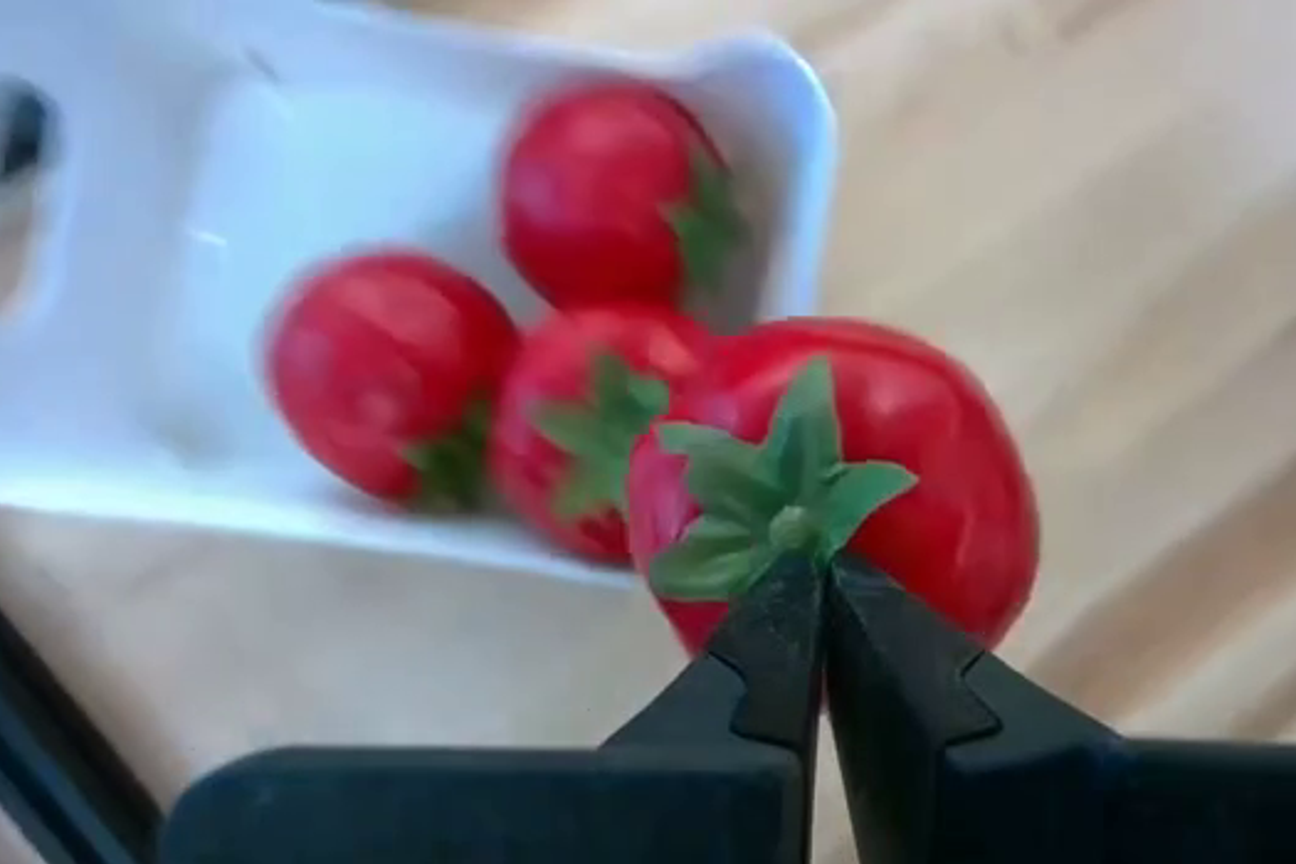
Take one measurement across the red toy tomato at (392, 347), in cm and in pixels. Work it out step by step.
Real size ≈ 6.2 cm
Endpoints: (357, 486), (416, 254)
Size in the image = √((416 - 357)² + (486 - 254)²) = 239 px
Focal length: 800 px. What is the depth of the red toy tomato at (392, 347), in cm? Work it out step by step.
Depth = focal length × real size / size in the image = 800 × 6.2 / 239 = 20.8 cm
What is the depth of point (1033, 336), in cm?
28.7
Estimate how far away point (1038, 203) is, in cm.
28.6
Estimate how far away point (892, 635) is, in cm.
7.7
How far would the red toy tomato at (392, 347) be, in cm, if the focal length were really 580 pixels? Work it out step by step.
Depth = focal length × real size / size in the image = 580 × 6.2 / 239 = 15.0 cm
